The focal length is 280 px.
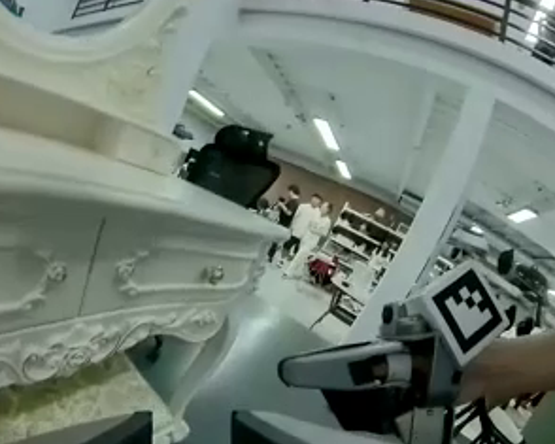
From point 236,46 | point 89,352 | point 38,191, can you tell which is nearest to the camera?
point 38,191

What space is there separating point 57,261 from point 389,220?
21.273 feet

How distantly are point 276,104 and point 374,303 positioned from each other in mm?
3551

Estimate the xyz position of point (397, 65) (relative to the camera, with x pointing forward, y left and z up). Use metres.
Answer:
(2.552, -1.113, 1.402)

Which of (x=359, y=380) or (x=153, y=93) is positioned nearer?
(x=359, y=380)

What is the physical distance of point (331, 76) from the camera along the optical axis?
3.509 metres

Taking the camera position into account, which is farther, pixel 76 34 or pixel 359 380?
pixel 76 34

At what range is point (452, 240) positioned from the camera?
7.664 ft

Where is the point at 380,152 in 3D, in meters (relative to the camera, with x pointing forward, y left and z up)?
(4.997, -1.731, 1.178)

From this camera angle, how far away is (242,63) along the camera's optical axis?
12.418 feet

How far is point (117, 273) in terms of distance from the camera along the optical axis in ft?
0.842

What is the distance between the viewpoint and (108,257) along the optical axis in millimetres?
235

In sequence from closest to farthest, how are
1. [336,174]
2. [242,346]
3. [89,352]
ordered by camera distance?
1. [89,352]
2. [242,346]
3. [336,174]

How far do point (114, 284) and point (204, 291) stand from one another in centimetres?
20.2

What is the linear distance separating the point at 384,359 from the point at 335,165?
20.095 feet

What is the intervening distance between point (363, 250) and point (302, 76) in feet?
11.248

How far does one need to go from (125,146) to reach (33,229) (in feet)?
1.363

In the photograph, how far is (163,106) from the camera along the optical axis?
67.4 cm

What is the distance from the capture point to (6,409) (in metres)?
0.208

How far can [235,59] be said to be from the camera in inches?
146.41

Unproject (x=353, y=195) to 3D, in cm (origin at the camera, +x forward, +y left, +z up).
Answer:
(632.6, -161.0, 56.9)

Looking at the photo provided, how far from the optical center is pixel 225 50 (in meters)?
3.509
